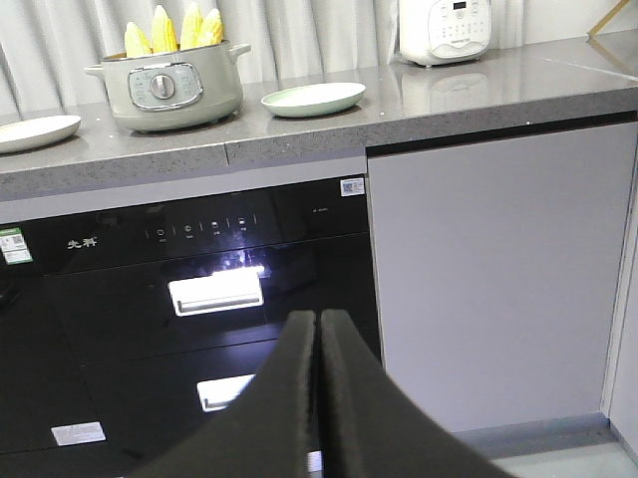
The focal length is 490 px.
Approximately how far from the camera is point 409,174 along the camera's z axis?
2.784ft

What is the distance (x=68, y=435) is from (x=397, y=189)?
2.800 feet

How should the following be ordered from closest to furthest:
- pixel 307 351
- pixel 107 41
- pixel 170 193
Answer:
1. pixel 307 351
2. pixel 170 193
3. pixel 107 41

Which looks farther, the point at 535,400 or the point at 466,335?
the point at 535,400

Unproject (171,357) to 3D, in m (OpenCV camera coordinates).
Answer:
(-0.290, 0.261, 0.984)

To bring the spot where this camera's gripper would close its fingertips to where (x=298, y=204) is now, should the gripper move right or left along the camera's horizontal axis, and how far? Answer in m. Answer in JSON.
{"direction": "left", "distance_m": 0.036}

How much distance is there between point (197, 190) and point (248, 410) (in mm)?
794

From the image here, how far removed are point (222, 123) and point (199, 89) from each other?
0.085 metres

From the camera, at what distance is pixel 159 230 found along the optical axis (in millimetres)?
868

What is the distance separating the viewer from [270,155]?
81.0cm

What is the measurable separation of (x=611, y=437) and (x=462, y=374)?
1.377 feet

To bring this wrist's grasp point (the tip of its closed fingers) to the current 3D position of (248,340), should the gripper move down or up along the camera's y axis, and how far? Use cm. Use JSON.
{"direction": "down", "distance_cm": 19.8}

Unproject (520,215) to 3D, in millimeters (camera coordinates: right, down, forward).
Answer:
(360, -17, 892)

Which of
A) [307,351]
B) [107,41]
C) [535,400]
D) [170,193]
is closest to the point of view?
[307,351]

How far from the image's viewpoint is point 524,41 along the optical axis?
137.7cm

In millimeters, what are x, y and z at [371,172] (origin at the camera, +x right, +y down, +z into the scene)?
(89, -89, 844)

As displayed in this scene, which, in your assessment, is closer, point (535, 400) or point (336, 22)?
point (535, 400)

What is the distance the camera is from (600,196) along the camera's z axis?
882 millimetres

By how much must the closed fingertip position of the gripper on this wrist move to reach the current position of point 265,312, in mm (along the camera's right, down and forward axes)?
(-103, 139, 834)

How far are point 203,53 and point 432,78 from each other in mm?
507

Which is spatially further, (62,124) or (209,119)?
(62,124)

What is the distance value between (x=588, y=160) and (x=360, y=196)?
39.1 centimetres

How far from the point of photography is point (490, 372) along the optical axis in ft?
3.437

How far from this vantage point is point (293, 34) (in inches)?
52.96

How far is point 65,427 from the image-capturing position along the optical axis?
3.412 feet

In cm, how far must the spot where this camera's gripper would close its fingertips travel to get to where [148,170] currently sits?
75.2

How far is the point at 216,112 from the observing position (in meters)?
0.905
